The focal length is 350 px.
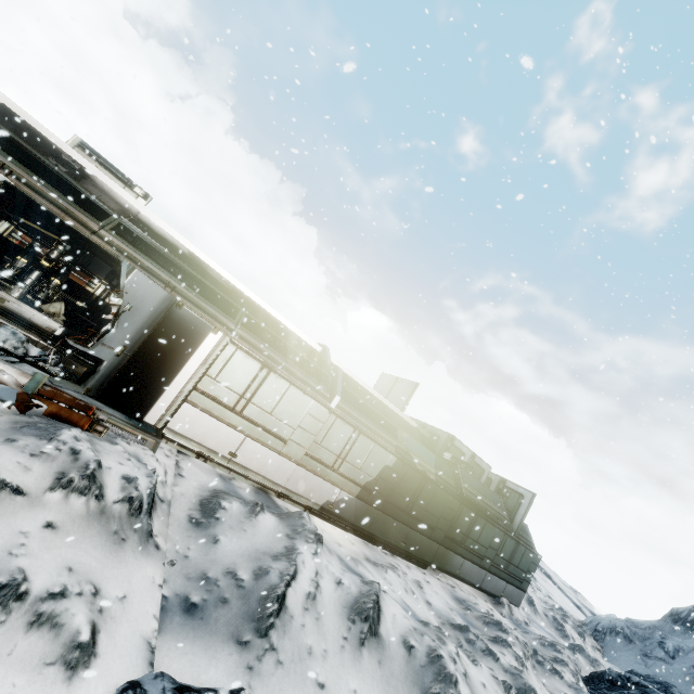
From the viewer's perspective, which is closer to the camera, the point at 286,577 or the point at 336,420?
the point at 286,577

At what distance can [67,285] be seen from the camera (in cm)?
1366

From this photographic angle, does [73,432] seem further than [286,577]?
No

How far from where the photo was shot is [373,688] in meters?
5.57

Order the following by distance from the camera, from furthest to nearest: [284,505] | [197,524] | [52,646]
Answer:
[284,505] > [197,524] > [52,646]

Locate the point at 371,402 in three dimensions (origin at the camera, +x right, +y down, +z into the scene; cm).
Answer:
(98, 223, 1387)

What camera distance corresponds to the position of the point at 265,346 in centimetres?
976

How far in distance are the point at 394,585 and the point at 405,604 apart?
0.68m

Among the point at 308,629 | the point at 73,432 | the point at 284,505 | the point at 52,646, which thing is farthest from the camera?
the point at 284,505

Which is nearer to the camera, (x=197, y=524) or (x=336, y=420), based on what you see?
(x=197, y=524)

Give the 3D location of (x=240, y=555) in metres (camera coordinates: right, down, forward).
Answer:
(-1.87, 3.65, 6.06)

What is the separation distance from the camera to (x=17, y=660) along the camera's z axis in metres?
3.12

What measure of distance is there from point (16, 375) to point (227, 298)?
468cm

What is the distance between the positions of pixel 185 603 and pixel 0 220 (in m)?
16.8

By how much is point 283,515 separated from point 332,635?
252cm

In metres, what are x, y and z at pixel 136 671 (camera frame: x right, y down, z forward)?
(-2.29, 3.53, 3.77)

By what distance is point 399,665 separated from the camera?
6266mm

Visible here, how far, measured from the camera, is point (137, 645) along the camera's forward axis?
3986 mm

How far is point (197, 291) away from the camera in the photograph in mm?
13320

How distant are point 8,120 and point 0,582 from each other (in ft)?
33.0

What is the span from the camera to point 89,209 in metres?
11.4

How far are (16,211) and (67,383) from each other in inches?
378

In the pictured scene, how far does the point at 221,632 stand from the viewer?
4.73 m
